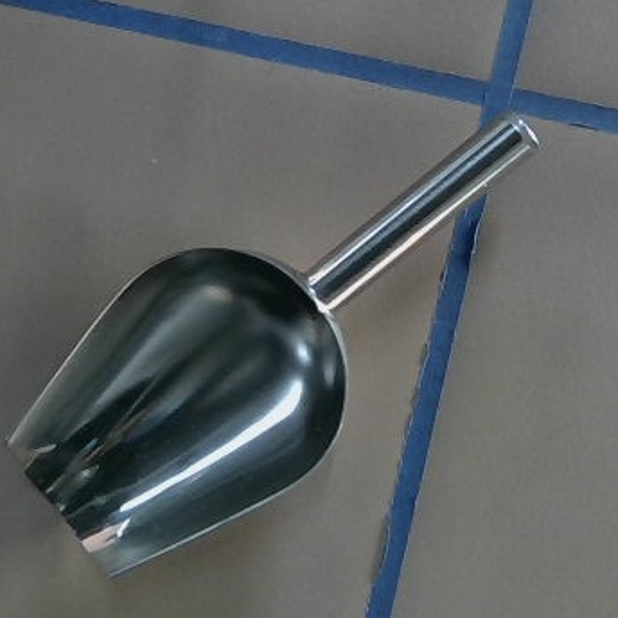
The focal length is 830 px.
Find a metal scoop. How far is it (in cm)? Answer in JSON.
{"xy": [196, 399], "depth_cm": 31.8}
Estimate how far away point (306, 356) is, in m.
0.310
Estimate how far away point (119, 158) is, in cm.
35.2
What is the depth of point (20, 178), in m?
0.354
